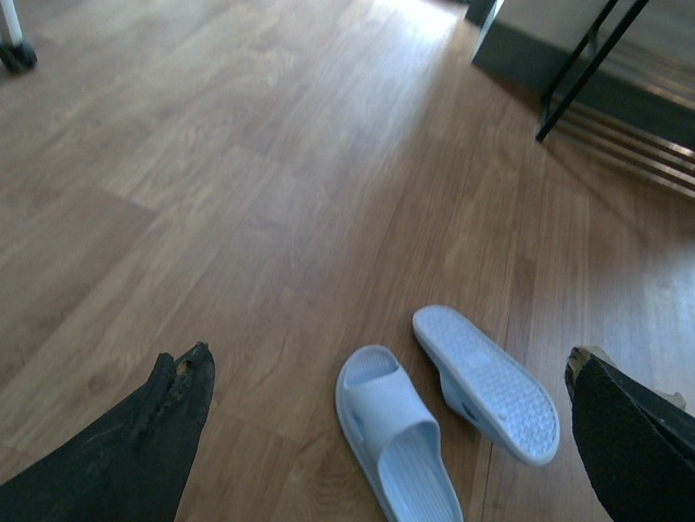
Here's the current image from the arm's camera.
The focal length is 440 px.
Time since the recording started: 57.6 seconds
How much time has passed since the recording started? 57.6 seconds
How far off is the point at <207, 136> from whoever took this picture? 29.2 in
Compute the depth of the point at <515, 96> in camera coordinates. 42.8 in
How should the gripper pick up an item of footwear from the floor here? Pinch it gently by a side edge or the strap so the soft material isn't crushed.
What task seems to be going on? The gripper seems to be tidying up a pair of slippers, perhaps to put them on a rack.
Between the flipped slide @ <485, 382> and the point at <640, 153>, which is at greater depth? the point at <640, 153>
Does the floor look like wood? Yes, it has a brown wood-grain look.
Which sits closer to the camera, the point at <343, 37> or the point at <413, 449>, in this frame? the point at <413, 449>
